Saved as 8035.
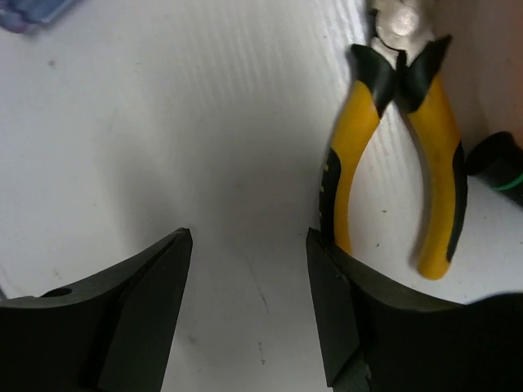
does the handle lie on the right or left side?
right

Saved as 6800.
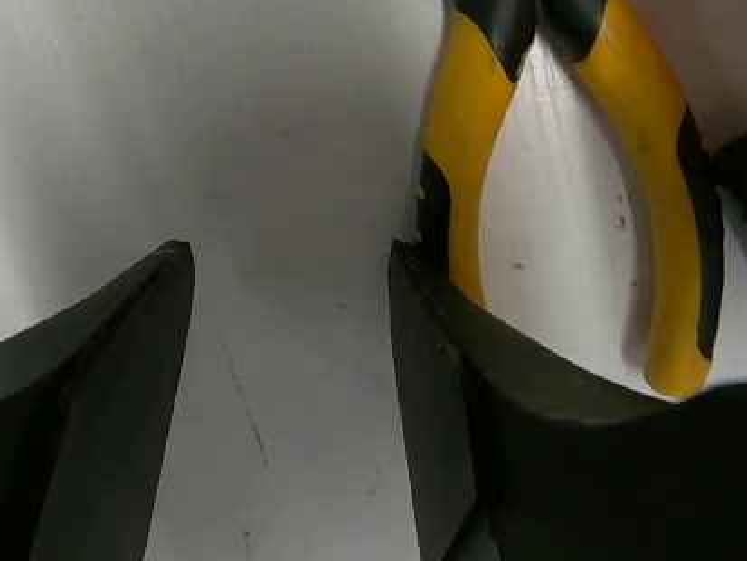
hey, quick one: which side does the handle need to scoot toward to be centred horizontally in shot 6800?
left

